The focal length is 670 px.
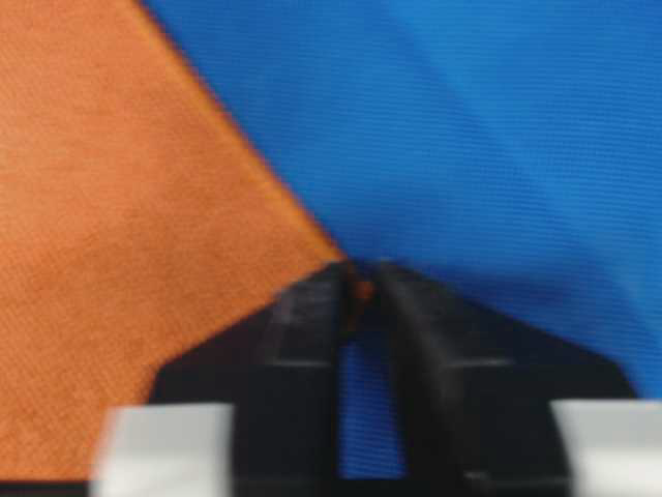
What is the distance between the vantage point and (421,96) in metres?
0.16

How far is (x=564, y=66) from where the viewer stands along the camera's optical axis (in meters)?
0.16

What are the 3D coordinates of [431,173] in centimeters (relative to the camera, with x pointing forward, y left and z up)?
(15.9, -2.5, 2.0)

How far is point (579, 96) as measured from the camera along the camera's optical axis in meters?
0.16

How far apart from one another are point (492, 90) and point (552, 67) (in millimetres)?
15

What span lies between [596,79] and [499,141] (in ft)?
0.09

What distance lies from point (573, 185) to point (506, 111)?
23 mm

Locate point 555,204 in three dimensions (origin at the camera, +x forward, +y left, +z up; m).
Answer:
(0.155, -0.053, 0.012)

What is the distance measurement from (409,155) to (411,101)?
0.01 metres

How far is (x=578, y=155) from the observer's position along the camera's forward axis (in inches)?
6.12

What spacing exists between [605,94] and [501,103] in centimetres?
2.4

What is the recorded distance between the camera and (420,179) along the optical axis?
6.25 inches

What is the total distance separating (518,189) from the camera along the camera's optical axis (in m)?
0.16

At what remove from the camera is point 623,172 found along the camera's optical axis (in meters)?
0.15

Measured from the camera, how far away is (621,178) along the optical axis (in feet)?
0.50

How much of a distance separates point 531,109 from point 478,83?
14 mm

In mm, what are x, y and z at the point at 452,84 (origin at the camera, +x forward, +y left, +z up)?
(161, -30, 42)

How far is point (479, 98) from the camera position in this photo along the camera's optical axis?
0.526ft
